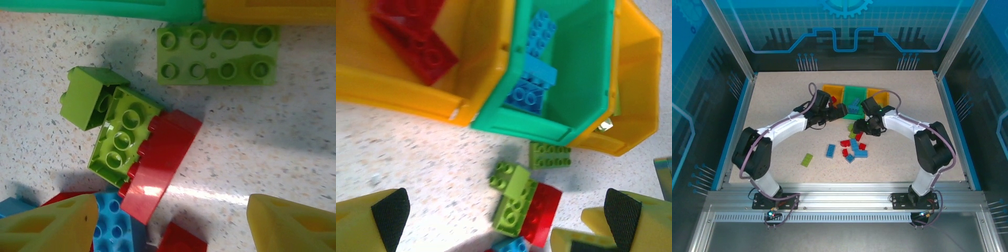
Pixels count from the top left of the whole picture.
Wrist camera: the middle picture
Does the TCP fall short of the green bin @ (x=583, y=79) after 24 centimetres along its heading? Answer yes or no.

no

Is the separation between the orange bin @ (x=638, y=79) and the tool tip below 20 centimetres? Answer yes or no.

no

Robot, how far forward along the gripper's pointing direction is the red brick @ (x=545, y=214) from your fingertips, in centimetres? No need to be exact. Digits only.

9

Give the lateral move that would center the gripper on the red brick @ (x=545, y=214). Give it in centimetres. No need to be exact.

4 to the right

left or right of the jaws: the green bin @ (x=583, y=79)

right

